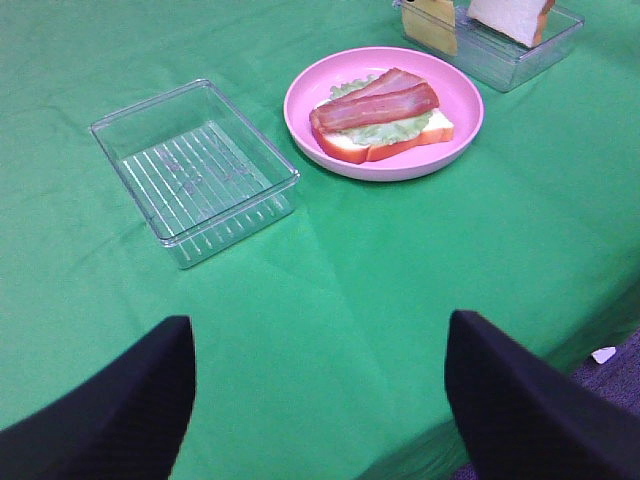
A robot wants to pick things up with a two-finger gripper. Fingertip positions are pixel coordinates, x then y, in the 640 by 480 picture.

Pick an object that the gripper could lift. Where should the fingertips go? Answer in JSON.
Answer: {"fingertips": [[230, 158], [281, 143]]}

